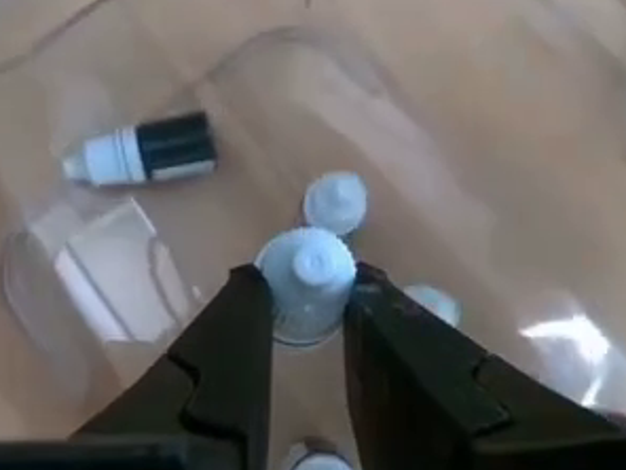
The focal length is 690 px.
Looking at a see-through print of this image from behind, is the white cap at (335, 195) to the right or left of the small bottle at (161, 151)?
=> left
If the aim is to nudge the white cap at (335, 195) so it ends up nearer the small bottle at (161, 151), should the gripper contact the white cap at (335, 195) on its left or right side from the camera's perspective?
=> right
